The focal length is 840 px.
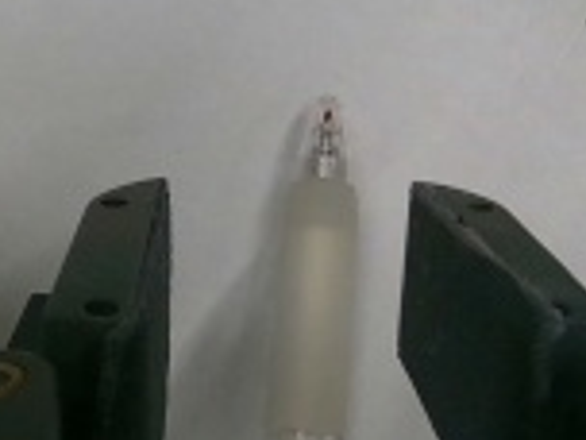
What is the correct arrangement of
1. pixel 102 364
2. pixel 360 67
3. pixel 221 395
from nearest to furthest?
pixel 102 364
pixel 221 395
pixel 360 67

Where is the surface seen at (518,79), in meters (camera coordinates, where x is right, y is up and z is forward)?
(0.040, 0.025, 0.154)

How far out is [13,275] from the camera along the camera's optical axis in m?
0.127

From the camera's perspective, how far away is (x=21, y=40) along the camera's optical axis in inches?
5.50

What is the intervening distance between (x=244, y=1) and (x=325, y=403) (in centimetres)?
7.2

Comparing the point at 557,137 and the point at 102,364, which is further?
the point at 557,137

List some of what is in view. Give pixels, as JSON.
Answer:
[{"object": "clear pen", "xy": [314, 302]}]

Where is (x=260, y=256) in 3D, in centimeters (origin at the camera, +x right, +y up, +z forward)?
(-0.6, -0.6, 13.5)

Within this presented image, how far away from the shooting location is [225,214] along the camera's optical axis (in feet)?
0.447

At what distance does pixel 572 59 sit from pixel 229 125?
0.212 ft

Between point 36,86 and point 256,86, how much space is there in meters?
0.037

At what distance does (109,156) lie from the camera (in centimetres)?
13.6

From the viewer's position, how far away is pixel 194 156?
0.139 metres

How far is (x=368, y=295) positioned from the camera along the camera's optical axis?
0.446 feet

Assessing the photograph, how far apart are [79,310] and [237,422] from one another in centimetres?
5.5

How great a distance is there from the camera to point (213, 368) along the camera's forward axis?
0.419 feet

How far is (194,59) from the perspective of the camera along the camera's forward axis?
144 mm
